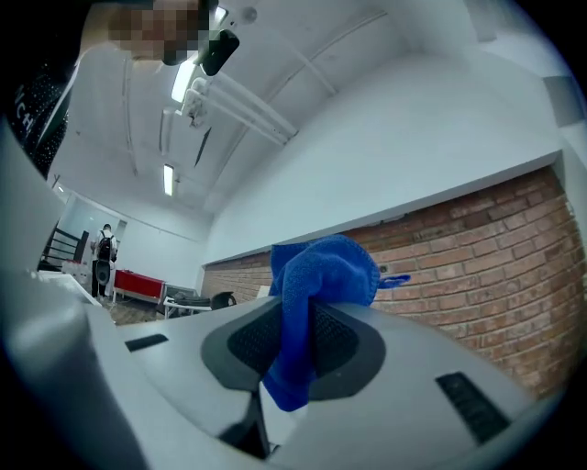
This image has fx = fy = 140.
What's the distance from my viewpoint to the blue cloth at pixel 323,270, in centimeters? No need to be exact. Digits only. 10
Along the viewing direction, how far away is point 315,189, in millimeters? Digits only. 902
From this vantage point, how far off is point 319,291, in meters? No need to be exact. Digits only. 0.10
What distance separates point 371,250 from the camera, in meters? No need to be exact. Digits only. 0.65
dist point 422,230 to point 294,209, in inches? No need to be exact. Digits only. 31
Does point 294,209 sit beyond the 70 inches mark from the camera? no
